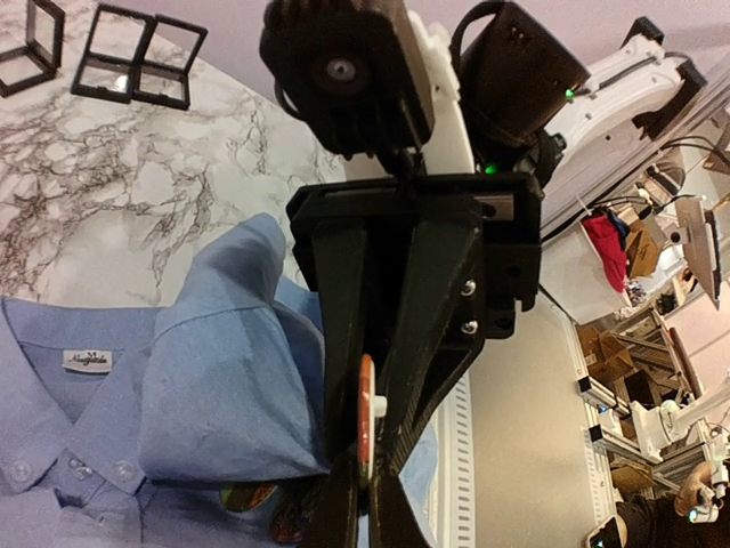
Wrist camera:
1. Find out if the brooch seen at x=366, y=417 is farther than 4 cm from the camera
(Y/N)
Y
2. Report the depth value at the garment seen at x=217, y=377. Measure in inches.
4.3 in
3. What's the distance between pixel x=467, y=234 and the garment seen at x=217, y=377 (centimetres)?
8.8 cm
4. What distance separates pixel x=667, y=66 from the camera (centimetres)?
24.1 cm
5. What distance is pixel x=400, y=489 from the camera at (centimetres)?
7.3 cm
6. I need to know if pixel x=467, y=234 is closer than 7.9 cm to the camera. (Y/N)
N
